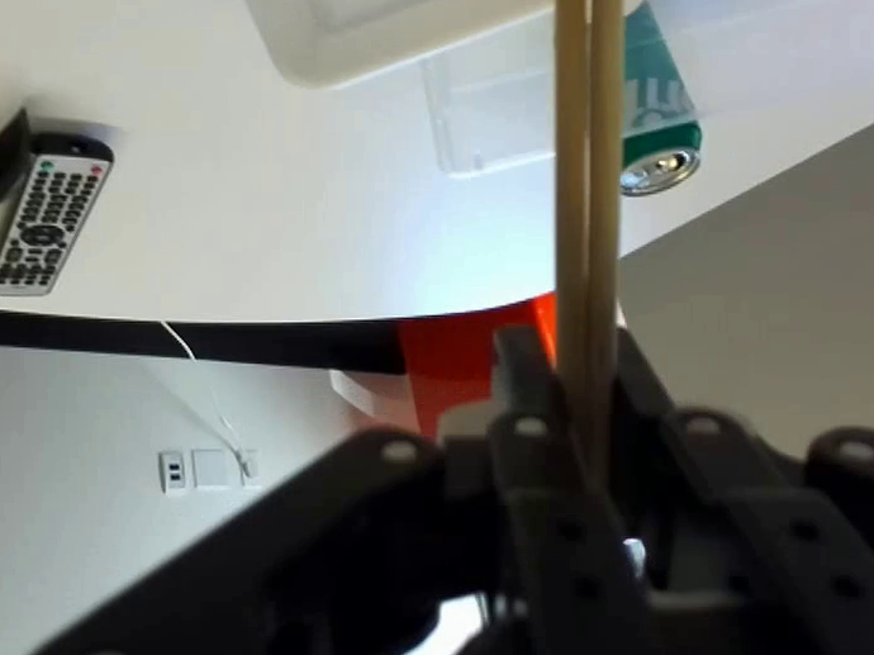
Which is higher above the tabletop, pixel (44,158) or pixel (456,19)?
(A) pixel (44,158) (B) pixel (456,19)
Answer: (B) pixel (456,19)
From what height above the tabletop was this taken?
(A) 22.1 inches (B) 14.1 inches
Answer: (B) 14.1 inches
